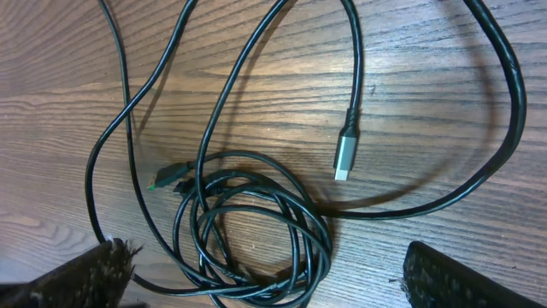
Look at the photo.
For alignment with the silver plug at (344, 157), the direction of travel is right.
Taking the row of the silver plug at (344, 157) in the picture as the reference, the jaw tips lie below it.
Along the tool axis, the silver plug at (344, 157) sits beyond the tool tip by 7cm.
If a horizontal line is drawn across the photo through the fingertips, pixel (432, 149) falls above it.
